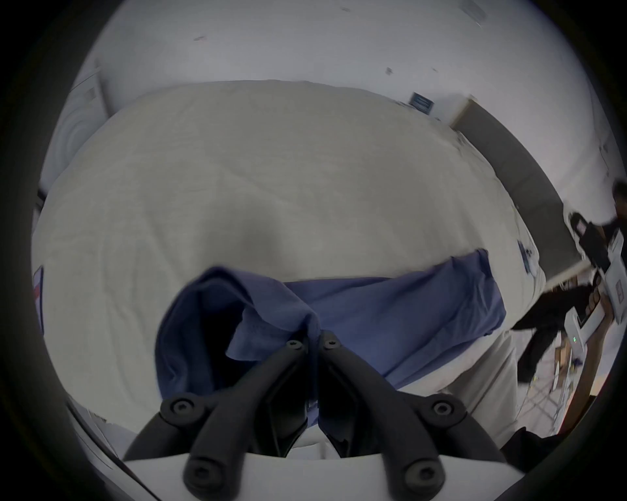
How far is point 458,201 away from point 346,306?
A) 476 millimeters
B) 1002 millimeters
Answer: A)
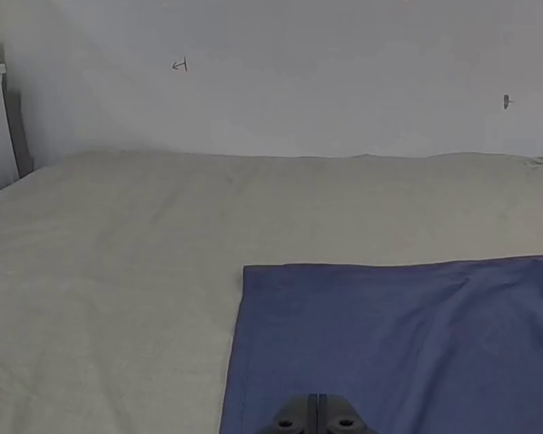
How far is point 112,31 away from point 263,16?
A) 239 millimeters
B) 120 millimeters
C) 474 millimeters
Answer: C)
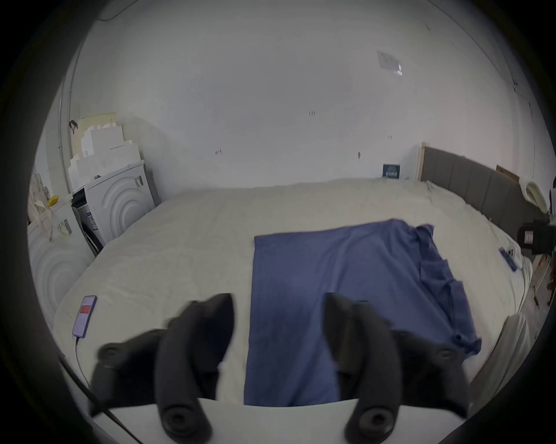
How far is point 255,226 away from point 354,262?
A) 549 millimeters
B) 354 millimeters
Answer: B)
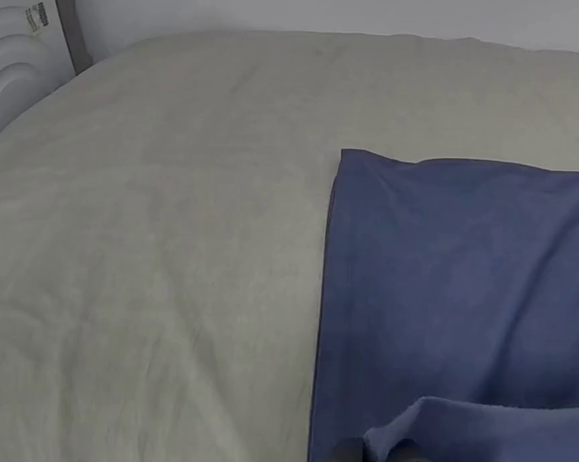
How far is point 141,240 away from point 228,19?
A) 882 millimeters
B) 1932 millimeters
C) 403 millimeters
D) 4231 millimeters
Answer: A)
